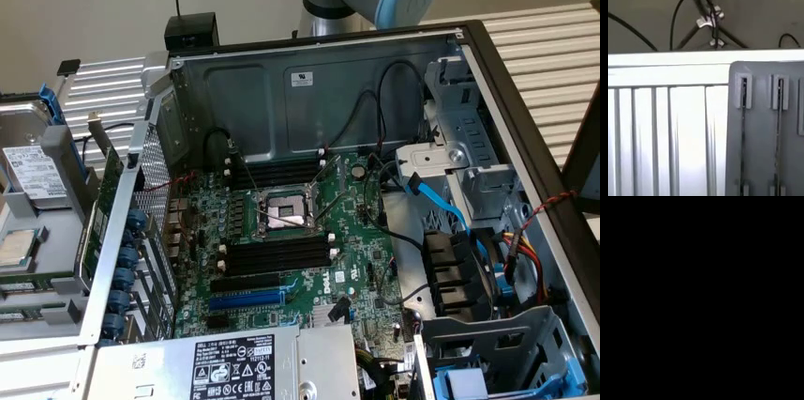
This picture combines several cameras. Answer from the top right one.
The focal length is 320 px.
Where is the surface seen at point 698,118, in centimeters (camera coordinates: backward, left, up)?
(-34.5, 0.7, -2.2)

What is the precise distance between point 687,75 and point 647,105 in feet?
0.18

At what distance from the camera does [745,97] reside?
1.023 feet

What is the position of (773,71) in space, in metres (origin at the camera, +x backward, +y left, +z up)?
(-0.325, -0.071, 0.028)

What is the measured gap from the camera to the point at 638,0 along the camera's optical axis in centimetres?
122.4

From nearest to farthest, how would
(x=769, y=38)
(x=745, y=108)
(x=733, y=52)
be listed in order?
(x=745, y=108) < (x=733, y=52) < (x=769, y=38)

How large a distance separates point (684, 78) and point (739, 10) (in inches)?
35.65

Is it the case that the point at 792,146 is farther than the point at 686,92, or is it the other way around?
the point at 686,92

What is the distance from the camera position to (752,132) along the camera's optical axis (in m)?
0.33

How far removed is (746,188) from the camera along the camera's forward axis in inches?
12.18

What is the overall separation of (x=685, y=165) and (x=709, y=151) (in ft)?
0.10

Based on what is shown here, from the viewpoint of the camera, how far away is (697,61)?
0.34 meters

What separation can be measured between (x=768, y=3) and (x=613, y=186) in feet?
3.27

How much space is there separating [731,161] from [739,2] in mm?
963

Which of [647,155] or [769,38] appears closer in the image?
[647,155]

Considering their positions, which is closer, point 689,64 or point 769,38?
point 689,64

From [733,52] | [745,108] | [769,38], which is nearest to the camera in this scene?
[745,108]

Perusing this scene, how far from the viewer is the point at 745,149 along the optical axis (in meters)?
0.33

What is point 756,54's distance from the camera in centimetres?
33.6

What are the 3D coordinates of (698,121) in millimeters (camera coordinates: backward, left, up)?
(-345, 7, -25)

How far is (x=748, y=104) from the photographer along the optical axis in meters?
0.31

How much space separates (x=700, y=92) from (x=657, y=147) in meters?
0.07

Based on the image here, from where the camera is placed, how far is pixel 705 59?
1.127 ft
